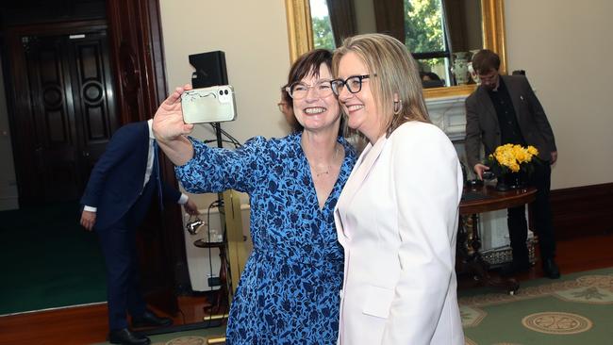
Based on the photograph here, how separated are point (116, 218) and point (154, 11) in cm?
192

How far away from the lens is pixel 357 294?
159cm

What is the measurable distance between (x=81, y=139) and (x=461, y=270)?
8576mm

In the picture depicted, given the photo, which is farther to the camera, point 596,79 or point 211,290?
point 596,79

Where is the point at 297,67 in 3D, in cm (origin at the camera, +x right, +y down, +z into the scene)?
(-3, -33, 215)

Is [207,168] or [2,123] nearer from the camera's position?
[207,168]

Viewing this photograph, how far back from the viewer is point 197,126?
227 inches

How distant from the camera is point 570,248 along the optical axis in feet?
21.1

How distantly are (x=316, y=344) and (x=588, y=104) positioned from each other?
5.64 m

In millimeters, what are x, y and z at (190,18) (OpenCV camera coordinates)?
(-977, -1304, 5719)

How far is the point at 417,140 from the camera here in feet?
4.80

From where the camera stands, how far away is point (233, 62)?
229 inches

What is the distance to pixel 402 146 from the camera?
1.48m

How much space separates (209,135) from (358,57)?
428 cm

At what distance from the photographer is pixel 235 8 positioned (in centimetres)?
579

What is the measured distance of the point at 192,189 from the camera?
1910mm

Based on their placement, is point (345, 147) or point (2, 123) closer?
point (345, 147)

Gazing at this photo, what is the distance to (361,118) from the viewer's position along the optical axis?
65.5 inches

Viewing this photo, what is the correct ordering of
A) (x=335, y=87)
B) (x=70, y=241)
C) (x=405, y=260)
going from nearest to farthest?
(x=405, y=260) < (x=335, y=87) < (x=70, y=241)

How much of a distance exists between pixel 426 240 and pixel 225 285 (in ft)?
12.7

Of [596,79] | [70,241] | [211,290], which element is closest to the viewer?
[211,290]

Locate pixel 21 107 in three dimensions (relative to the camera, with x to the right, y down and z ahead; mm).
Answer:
(-4991, -1130, 11828)

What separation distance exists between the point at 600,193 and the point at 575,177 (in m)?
0.32
